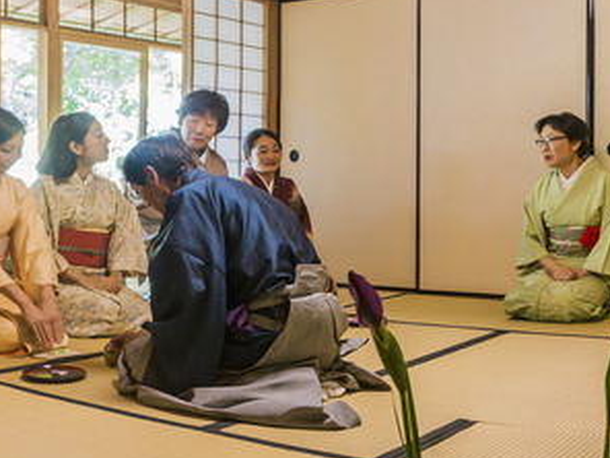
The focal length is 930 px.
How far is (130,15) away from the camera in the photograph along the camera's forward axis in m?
9.81

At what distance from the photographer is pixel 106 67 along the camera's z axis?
1283 cm

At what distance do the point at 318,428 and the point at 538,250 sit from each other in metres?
3.11

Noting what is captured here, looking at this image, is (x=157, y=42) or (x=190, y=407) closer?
(x=190, y=407)

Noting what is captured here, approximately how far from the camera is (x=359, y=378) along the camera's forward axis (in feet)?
11.6

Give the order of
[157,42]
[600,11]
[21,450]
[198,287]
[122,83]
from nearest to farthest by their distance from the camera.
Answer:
1. [21,450]
2. [198,287]
3. [600,11]
4. [157,42]
5. [122,83]

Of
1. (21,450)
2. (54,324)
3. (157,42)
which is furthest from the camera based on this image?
(157,42)

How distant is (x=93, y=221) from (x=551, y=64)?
326 centimetres

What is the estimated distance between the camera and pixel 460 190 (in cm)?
657

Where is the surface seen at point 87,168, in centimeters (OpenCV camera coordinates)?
(-113, -32, 476)

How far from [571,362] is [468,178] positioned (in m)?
2.56

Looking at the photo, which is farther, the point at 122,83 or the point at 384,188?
the point at 122,83

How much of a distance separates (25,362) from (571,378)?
225cm

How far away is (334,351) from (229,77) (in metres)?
4.07

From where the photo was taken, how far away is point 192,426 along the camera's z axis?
9.72 ft

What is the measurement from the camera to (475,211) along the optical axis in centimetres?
652

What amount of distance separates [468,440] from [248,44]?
4937 millimetres

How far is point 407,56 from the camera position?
6735 mm

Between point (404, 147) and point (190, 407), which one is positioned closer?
point (190, 407)

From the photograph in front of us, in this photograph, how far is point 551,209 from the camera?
5.73 m

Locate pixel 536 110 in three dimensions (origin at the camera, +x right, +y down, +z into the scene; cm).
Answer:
(153, -79, 627)

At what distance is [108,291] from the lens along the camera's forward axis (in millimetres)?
4673

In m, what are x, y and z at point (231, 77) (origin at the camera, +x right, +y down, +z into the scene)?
(-0.57, -1.17, 7.11)
